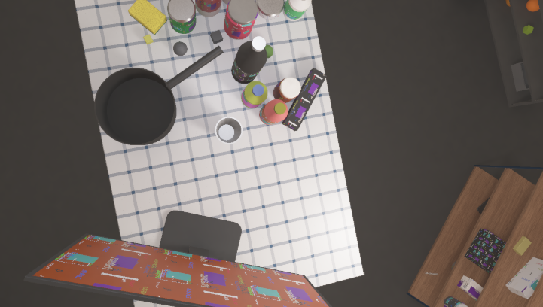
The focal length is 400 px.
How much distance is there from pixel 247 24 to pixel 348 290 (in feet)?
5.355

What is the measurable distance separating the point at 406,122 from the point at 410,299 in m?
0.982

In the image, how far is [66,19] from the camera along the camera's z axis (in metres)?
1.920

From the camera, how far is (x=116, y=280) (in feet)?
2.317

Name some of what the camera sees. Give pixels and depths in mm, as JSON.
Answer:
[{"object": "ball", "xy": [180, 48], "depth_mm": 1104}, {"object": "sponge", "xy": [147, 15], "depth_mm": 1093}, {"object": "bottle", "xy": [273, 112], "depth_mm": 1046}, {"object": "jar", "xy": [287, 89], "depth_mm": 1087}]

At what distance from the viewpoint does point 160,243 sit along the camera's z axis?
1.122 metres

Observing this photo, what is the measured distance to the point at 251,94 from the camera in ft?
3.486

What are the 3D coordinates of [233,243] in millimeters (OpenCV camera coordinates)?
(-110, 260, 1159)

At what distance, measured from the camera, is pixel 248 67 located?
38.57 inches

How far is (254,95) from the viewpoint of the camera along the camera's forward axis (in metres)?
1.060

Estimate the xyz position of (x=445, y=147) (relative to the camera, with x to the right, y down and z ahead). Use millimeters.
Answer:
(988, -33, 2280)

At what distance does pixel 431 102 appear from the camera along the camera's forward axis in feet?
7.435

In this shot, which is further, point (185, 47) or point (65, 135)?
point (65, 135)

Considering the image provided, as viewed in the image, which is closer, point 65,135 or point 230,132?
point 230,132

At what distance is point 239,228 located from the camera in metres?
1.162

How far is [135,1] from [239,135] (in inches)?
18.40

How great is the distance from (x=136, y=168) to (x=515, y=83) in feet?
7.297

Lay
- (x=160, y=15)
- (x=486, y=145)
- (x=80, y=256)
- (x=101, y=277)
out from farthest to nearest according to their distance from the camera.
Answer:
(x=486, y=145) > (x=160, y=15) > (x=80, y=256) > (x=101, y=277)
